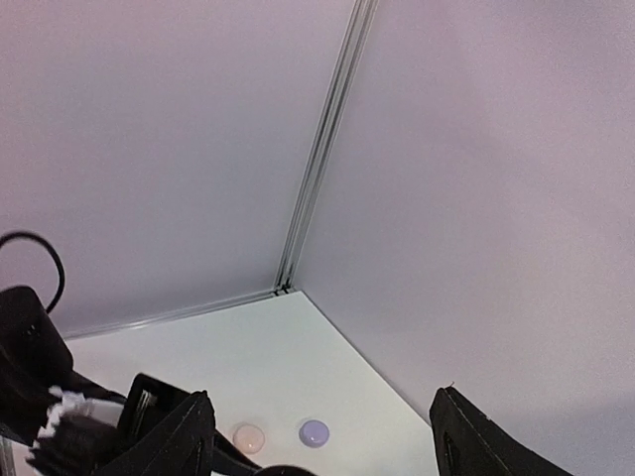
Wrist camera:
<question>Depth check: which is nearer the camera, the spot at pixel (40, 385) or the spot at pixel (568, 88)?</question>
<answer>the spot at pixel (40, 385)</answer>
<question>Depth check: which is nearer the camera, the spot at pixel (568, 345) or the spot at pixel (131, 360)?</question>
<answer>the spot at pixel (568, 345)</answer>
<question>Depth check: which is nearer the camera, the spot at pixel (599, 187) or the spot at pixel (192, 373)?</question>
<answer>the spot at pixel (599, 187)</answer>
<question>From where this photo was taken, how far away is the spot at pixel (365, 136)? (Unit: centimeters)</question>
<answer>around 64 cm</answer>
<question>Between the spot at pixel (192, 373) and the spot at pixel (599, 187), how far is it? (Unit: centimeters)</question>
<answer>around 71 cm</answer>
